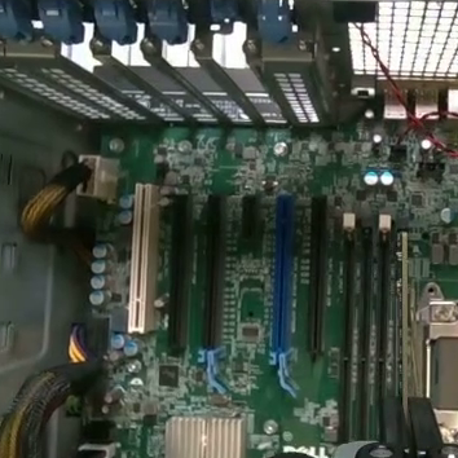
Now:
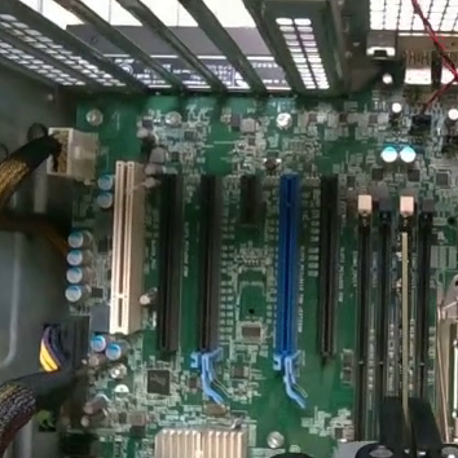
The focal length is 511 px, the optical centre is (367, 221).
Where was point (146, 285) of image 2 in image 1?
[160, 291]
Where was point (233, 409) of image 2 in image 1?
[234, 400]
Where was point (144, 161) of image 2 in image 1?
[159, 183]
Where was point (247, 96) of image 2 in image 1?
[249, 127]
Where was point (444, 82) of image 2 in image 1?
[418, 116]
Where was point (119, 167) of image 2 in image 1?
[138, 188]
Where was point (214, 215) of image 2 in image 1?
[219, 230]
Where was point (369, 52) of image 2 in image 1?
[353, 92]
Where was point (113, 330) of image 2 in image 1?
[131, 329]
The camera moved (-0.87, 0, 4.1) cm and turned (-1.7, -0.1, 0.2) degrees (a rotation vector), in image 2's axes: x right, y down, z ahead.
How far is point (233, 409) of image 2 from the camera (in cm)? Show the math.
Match in image 1: (234, 400)
Lens distortion: small
With the camera's turn undone = (234, 400) rotated by (1.7, 0.1, -0.2) degrees = (237, 384)
Disparity in y = 384 - 409 = -25 px
Pixels from centre = 384 - 221 = 163 px
Depth = (focal length * move down - pixels from centre * move ahead) / disparity = (511 * 0 - 163 * 4.1) / (-25) = (0 - 668.3) / (-25) = -668.3 / (-25) = 26.7 cm
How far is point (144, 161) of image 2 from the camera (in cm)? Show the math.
Match in image 1: (159, 183)
Lens distortion: small
With the camera's turn undone = (159, 183) rotated by (1.7, 0.1, -0.2) degrees = (159, 168)
Disparity in x = 159 - 144 = 15 px
Pixels from centre = 159 - 367 = -208 px
Depth = (focal length * move right - pixels from centre * move ahead) / disparity = (511 * (-0.87) - (-208) * 4.1) / 15 = (-444.57 - (-852.8)) / 15 = 408.23 / 15 = 27.2 cm
